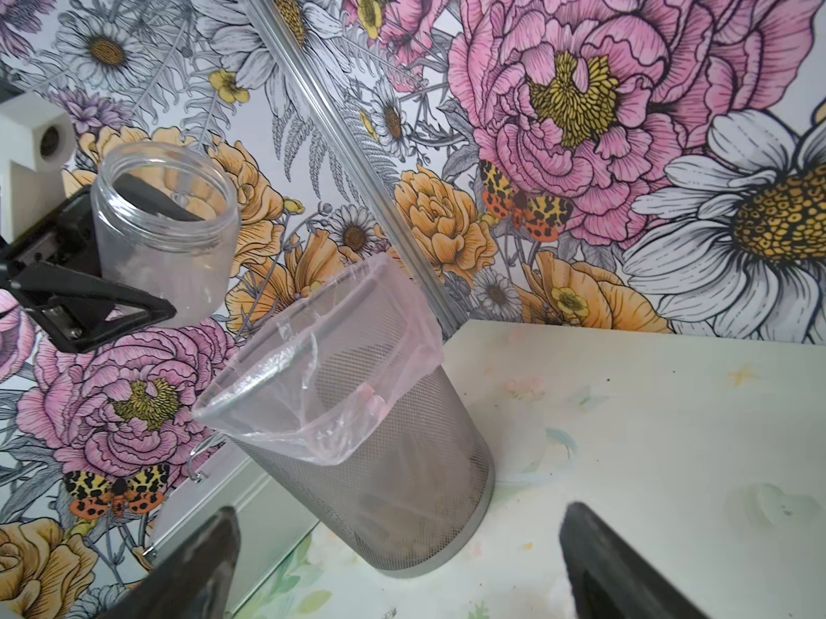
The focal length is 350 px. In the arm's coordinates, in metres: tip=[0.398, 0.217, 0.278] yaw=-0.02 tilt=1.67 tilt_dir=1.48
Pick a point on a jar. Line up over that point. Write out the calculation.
Jar: at (166, 249)
Where the gripper would land: below the picture
Error right in the picture ≈ -0.103 m
Error up in the picture ≈ 0.154 m
Picture right, in the arm's axes = (cos(yaw), sin(yaw)) = (cos(-0.02), sin(-0.02)) = (1.000, -0.020)
Picture up, in the arm's axes = (-sin(yaw), cos(yaw)) = (0.020, 1.000)
Move = error right × picture right + error up × picture up = -0.103 × (1.000, -0.020) + 0.154 × (0.020, 1.000) = (-0.100, 0.156) m
Target = tip + move = (0.398, 0.217) + (-0.100, 0.156) = (0.298, 0.373) m
Distance to move = √((-0.100)² + 0.156²) = 0.185 m
Lined up already (within 0.02 m)? 0.185 ≥ 0.02, so no
